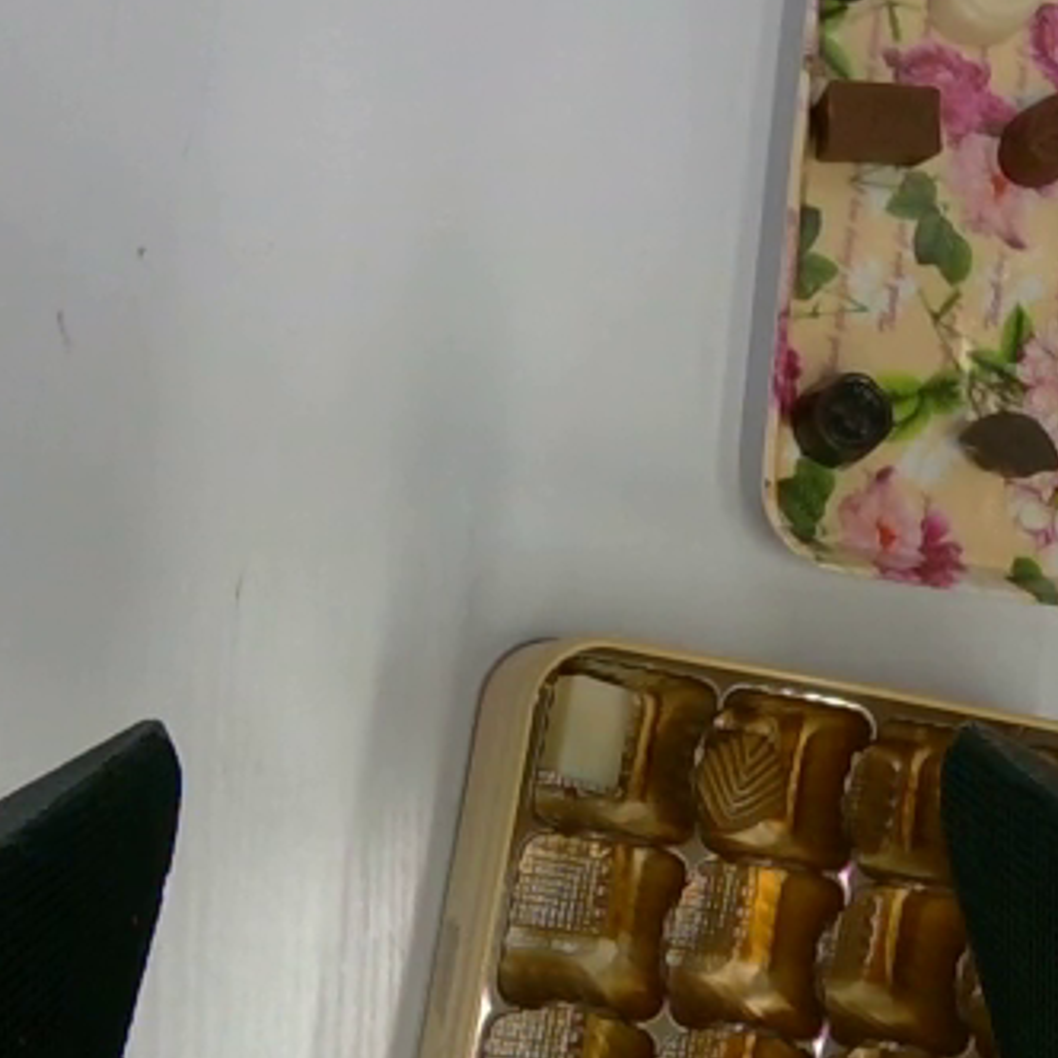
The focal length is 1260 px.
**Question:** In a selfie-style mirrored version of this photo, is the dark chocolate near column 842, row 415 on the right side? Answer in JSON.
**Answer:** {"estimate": "no"}

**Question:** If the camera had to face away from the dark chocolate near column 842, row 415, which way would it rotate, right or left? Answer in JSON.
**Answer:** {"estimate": "left"}

